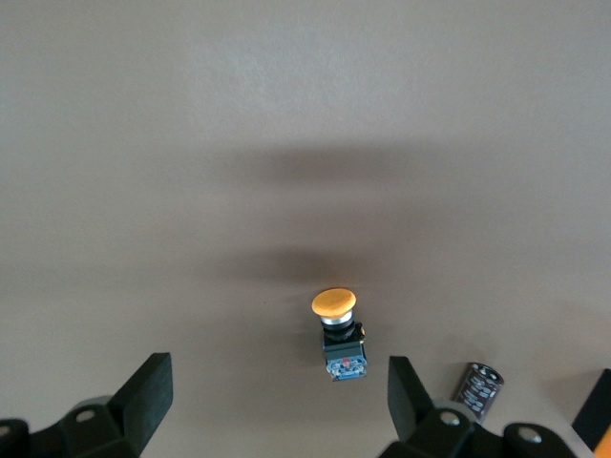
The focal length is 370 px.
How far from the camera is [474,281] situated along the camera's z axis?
33.3cm

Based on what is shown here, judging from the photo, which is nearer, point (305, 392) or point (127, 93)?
point (127, 93)

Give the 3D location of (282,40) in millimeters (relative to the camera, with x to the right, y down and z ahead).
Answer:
(-20, -144, 279)

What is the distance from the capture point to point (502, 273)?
0.331 meters

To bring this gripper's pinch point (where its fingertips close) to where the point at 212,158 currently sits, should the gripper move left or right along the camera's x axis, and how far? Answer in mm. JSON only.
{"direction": "left", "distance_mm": 69}

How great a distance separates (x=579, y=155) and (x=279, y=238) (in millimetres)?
257

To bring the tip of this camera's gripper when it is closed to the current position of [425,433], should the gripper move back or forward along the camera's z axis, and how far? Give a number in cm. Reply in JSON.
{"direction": "back", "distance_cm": 6.5}

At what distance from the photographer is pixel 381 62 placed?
0.924 ft

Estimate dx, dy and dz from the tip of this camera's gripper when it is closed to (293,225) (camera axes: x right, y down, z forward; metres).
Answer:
(-0.002, -0.064, 0.158)

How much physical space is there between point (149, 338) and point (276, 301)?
0.133 m

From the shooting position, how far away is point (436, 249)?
32.6 centimetres

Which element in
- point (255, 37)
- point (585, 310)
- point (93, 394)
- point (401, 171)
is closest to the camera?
point (255, 37)

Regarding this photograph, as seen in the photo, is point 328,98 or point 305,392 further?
point 305,392

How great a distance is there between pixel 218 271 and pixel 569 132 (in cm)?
31.7

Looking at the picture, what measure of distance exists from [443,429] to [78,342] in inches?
14.86

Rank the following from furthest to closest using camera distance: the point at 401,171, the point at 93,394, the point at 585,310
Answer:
the point at 93,394 → the point at 585,310 → the point at 401,171

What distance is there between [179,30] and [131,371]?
321 millimetres

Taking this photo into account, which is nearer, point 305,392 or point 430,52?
point 430,52

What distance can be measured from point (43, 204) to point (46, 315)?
4.42 inches

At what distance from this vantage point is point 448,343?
1.160 ft

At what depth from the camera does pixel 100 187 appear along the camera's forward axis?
0.316 metres

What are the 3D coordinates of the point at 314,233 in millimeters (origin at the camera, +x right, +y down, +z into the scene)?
(6, 2, 324)

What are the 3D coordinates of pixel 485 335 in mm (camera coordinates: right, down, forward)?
(169, 100, 350)

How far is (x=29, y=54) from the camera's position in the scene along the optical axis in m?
0.286

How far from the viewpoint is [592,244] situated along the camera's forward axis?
321 mm

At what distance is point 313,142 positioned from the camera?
0.987ft

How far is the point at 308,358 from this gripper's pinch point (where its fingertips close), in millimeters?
210
